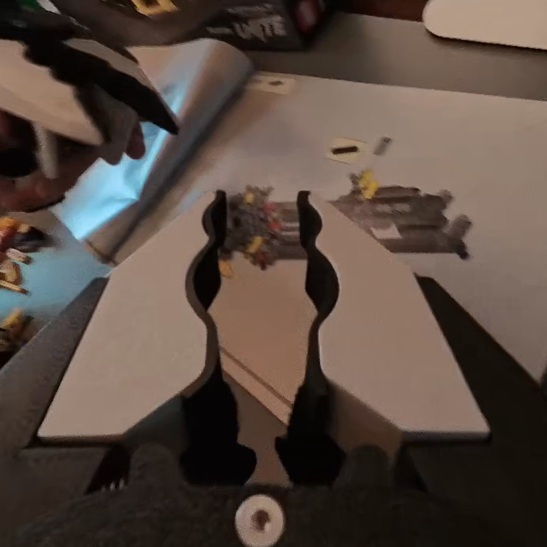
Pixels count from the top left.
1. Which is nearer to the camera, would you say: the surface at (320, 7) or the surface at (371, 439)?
surface at (371, 439)
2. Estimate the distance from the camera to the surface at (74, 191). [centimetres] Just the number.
36.5
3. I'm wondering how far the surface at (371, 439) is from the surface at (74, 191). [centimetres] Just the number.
36.8
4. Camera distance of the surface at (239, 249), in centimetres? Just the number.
24.8
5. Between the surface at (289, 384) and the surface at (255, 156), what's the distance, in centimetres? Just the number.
15.4
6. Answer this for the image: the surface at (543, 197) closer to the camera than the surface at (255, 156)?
yes
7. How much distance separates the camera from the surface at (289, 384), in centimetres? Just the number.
19.9
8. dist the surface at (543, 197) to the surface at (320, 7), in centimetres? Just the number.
22.0
